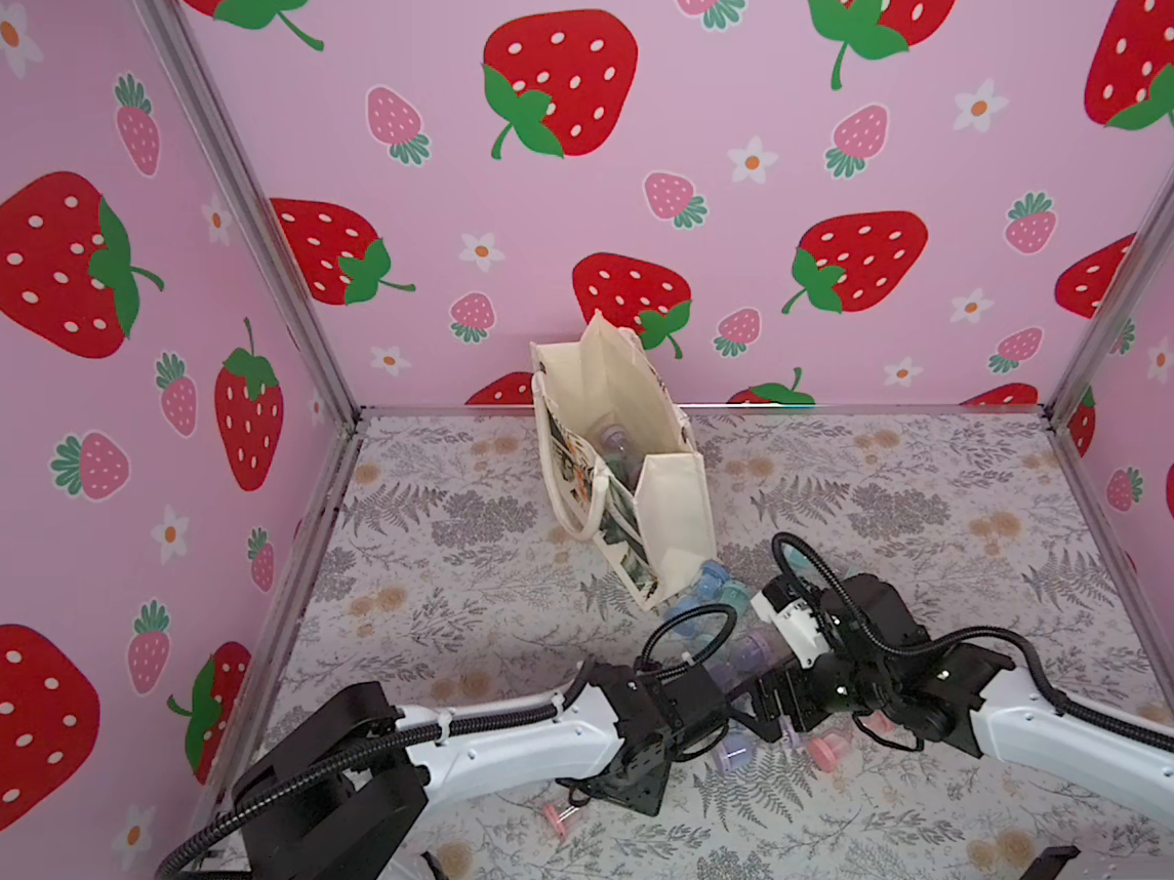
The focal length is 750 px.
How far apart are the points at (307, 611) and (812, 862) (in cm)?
71.2
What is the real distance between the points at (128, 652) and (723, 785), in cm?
64.8
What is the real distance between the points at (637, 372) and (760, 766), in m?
0.50
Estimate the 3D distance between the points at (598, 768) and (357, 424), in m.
0.87
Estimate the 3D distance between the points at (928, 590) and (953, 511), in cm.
15.3
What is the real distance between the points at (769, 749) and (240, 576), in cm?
72.0
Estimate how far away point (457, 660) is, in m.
0.96
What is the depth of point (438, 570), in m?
1.04
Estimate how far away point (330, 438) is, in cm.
125.9
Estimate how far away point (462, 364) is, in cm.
118.5
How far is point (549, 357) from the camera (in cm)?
96.3
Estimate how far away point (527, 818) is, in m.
0.84
